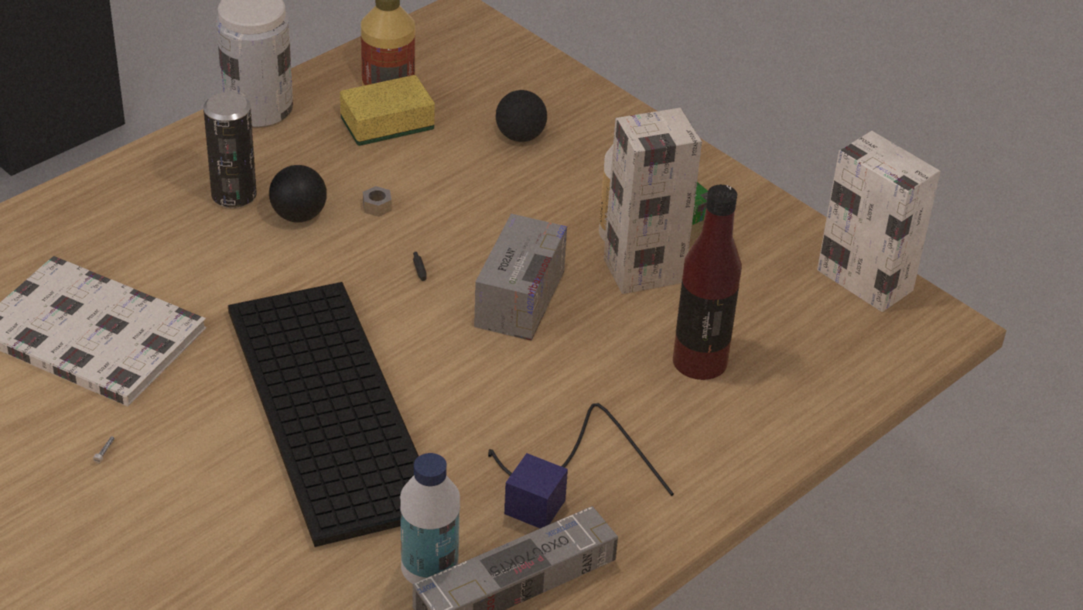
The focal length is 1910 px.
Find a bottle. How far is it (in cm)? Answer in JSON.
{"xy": [387, 43], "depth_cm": 234.7}
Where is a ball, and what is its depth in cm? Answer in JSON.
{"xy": [298, 193], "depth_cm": 217.7}
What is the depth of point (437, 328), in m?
2.10
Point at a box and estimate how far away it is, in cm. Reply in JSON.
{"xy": [520, 276], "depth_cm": 206.5}
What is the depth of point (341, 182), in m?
2.28
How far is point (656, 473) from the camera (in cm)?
194.3
